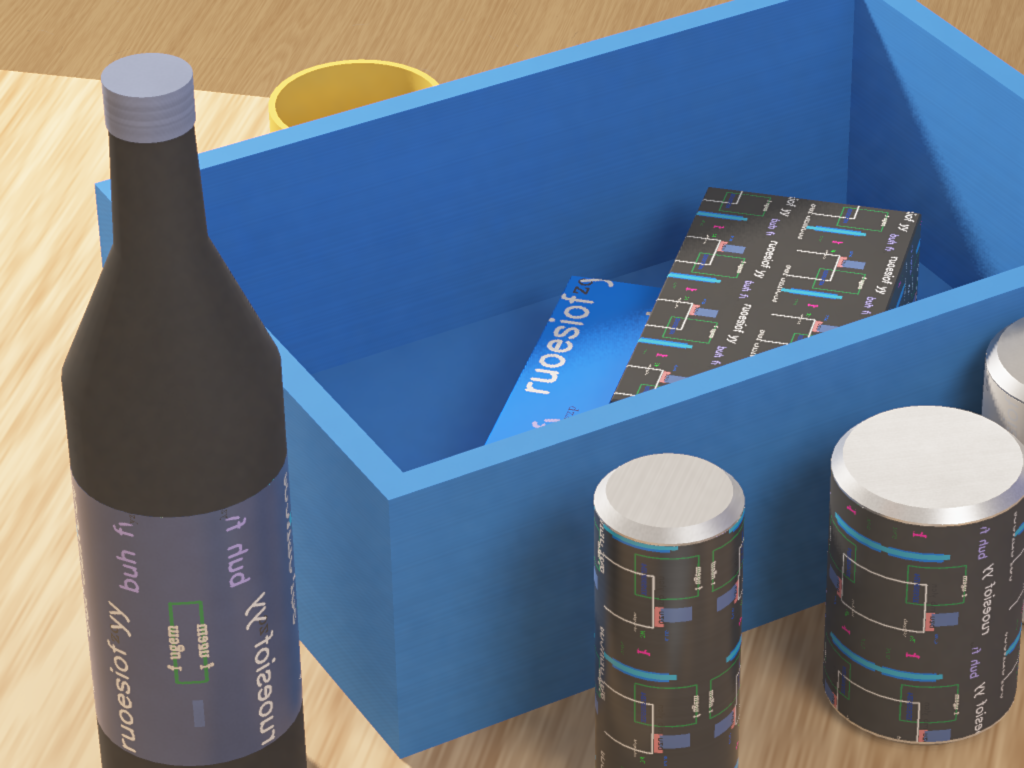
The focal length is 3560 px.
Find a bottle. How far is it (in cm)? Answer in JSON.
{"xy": [179, 466], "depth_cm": 120.4}
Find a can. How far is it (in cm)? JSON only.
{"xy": [924, 575], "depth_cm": 129.2}
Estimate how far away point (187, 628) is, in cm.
124.2
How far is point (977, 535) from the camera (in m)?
1.284
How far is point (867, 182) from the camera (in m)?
1.642
